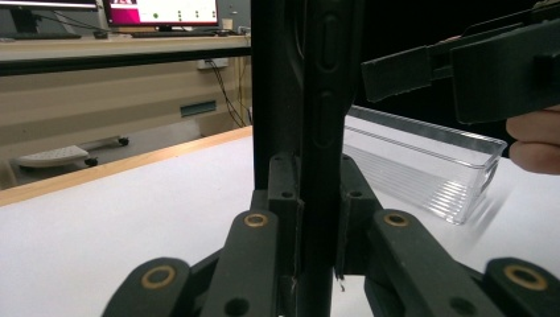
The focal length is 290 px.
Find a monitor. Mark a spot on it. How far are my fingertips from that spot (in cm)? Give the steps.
Where the fingertips would meet: pixel (305, 177), depth ≈ 11.4 cm
Monitor: pixel (161, 15), depth ≈ 163.2 cm
Ahead = object depth - fingertip depth = 163.2 - 11.4 = 151.8 cm
Right of the fingertips ≈ -69.2 cm
Down from the fingertips ≈ -83.0 cm
Total distance = √(ahead² + right² + down²) = √(151.8² + (-69.2)² + (-83.0)²) = 186.3 cm
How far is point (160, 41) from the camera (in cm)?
138.2
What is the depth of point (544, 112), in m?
0.142
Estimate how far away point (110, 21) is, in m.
1.526
